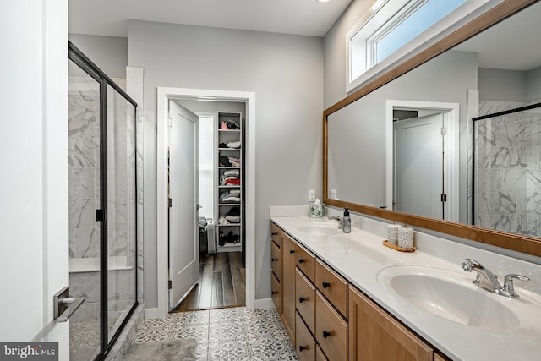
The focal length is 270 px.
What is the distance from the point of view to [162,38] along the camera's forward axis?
2.47m

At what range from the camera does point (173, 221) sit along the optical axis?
8.63ft

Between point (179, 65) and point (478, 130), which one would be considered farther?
point (179, 65)

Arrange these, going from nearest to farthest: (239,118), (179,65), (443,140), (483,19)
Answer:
(483,19) → (443,140) → (179,65) → (239,118)

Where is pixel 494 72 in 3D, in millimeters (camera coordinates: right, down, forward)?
(948, -459, 1146)

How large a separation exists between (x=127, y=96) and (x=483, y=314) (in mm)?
2557

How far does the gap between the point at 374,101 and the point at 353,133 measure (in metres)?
0.36

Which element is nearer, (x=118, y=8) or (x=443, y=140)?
(x=443, y=140)

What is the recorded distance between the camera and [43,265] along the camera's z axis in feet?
1.97

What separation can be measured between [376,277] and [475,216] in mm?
542

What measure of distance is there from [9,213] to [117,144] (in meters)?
1.72

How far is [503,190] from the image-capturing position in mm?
1105

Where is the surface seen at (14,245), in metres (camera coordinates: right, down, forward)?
(-0.49, 0.12, 0.52)

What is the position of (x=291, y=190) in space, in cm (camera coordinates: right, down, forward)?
(21, 10, 273)

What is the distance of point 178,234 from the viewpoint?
2732 mm

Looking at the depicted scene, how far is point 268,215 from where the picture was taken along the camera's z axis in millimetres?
2686

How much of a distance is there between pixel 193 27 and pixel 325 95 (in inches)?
55.6

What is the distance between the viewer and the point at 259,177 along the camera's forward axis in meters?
2.66

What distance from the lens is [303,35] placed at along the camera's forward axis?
2.72m

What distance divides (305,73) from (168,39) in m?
1.33

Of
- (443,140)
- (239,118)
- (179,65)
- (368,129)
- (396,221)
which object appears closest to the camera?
(443,140)

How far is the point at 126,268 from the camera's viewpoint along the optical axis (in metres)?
2.22
